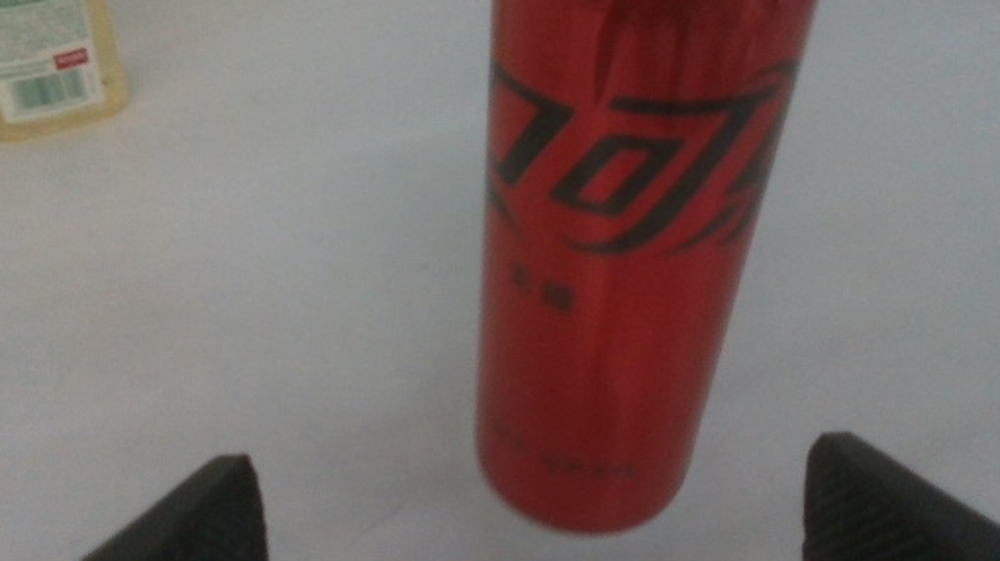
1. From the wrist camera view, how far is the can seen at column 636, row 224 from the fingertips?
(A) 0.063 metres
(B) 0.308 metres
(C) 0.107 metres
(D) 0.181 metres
A
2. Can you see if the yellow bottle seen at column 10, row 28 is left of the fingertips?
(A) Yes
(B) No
A
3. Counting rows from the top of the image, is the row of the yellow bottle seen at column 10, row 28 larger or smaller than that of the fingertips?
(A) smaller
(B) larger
A
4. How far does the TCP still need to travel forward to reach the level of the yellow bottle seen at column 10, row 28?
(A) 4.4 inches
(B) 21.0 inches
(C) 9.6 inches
C
